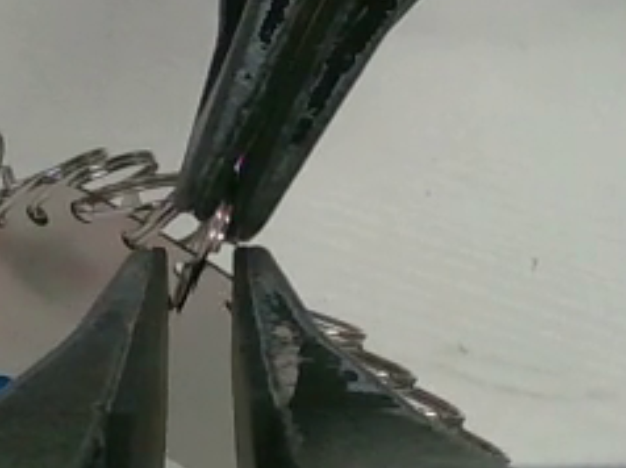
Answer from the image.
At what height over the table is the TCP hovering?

12.7 centimetres

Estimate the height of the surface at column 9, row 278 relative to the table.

9.0 centimetres

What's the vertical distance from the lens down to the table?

26.1 centimetres

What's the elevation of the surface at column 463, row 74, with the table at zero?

0.0 centimetres

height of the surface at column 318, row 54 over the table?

16.1 centimetres

